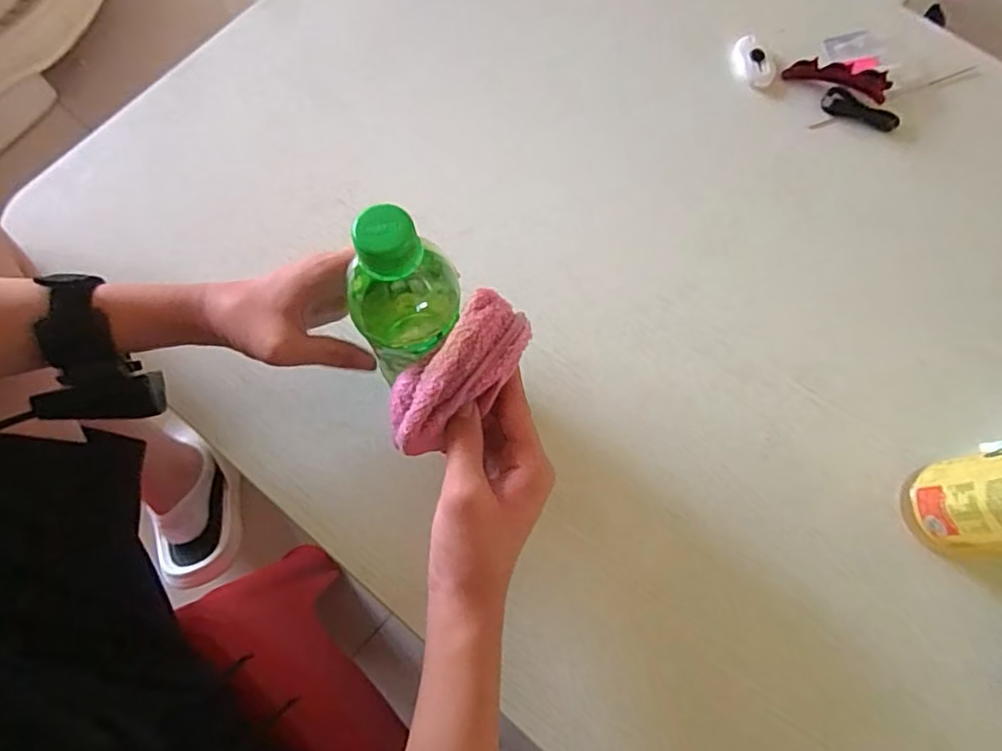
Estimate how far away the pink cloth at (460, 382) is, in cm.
33.5
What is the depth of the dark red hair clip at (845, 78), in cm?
55.9
